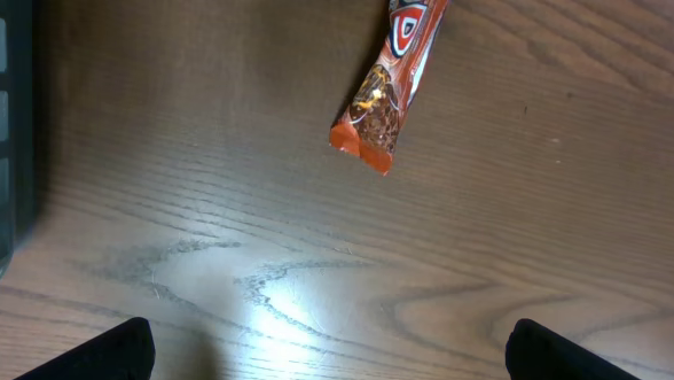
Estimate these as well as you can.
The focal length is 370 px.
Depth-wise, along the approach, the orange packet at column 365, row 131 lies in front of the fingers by 178 millimeters.
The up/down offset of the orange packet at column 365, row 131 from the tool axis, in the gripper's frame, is 7 millimeters up.
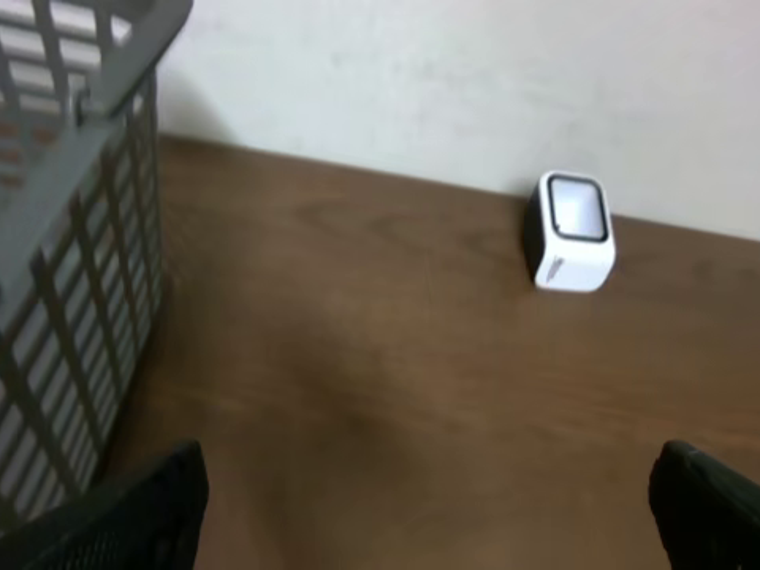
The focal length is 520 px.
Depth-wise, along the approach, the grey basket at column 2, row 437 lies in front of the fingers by 81 millimeters.
